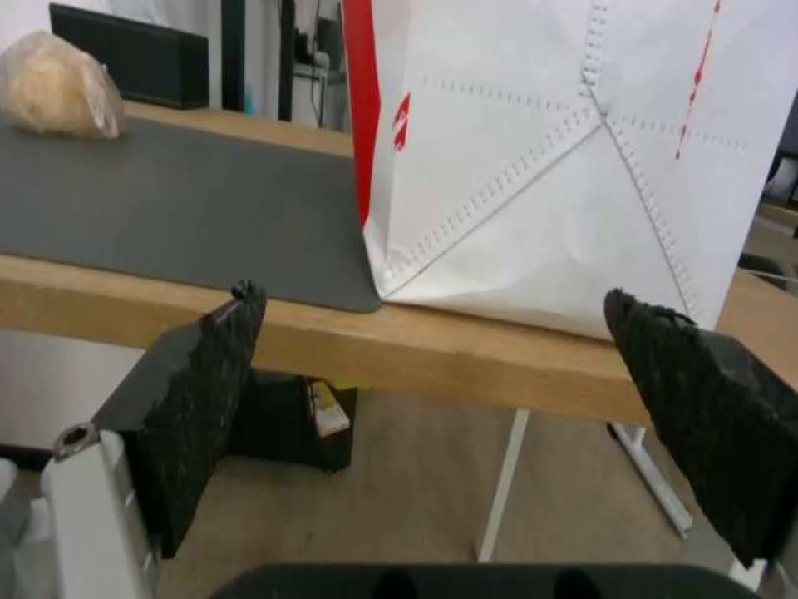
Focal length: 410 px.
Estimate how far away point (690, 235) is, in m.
0.21
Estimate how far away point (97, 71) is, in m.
0.41
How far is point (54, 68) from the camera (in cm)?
40.5
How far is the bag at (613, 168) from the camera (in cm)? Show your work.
True span ≈ 22.2 cm
Endpoints: (357, 168), (767, 168)
Span in pixels = 767 − 357 = 410 px
Distance = focal length × true span ÷ span in pixels = 410 × 22.2 ÷ 410 = 22.2 cm
